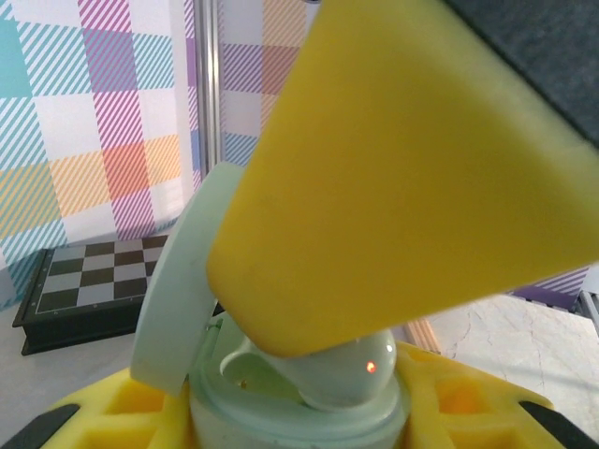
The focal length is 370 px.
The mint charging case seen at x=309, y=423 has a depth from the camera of 5.1 centimetres.
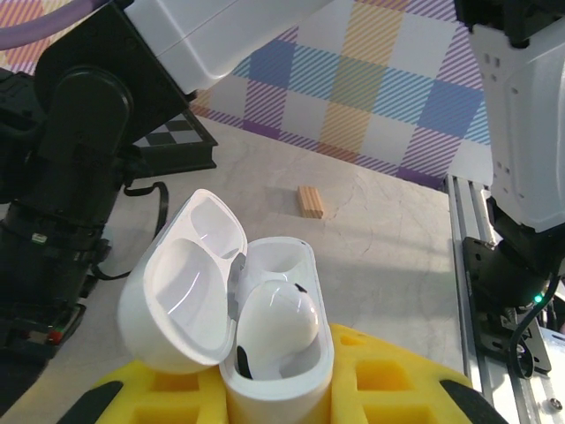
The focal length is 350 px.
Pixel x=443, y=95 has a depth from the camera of 61.6 centimetres.
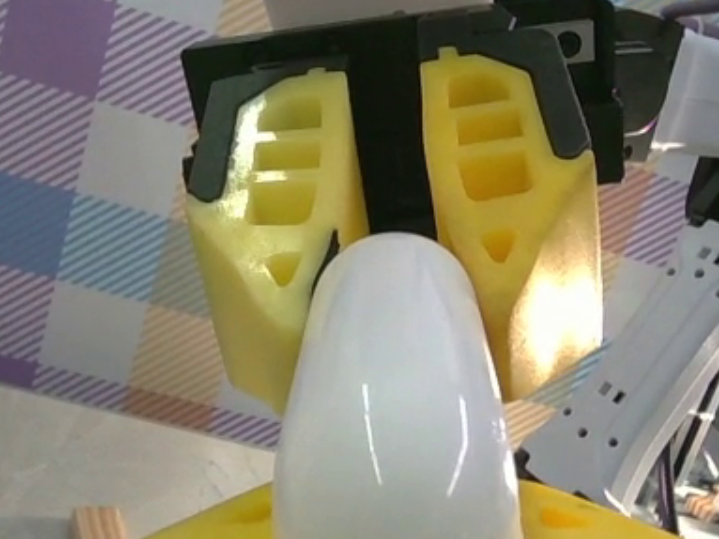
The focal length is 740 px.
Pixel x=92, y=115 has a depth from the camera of 68.0 centimetres.
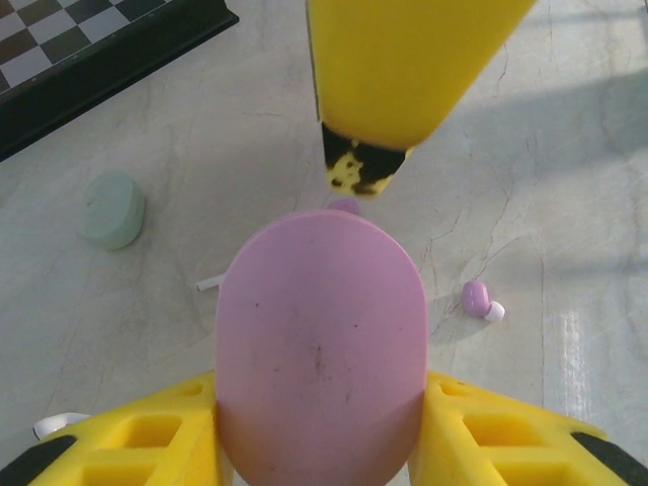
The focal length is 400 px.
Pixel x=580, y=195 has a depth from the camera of 26.6 centimetres.
